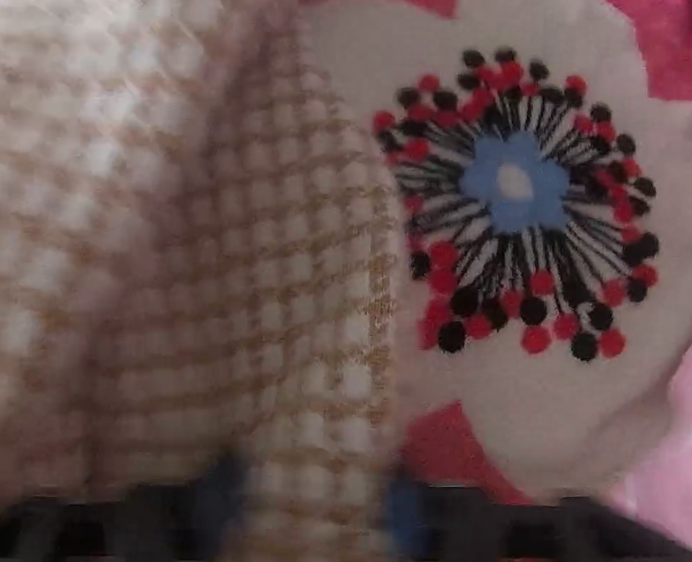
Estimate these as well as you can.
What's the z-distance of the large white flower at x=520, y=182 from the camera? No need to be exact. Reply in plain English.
The camera is 18 cm from the large white flower at x=520, y=182.
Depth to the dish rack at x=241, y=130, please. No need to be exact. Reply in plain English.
I don't see the dish rack anywhere in the frame.
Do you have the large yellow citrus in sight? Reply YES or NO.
NO
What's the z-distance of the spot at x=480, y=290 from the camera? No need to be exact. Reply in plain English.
Close to 17 cm.
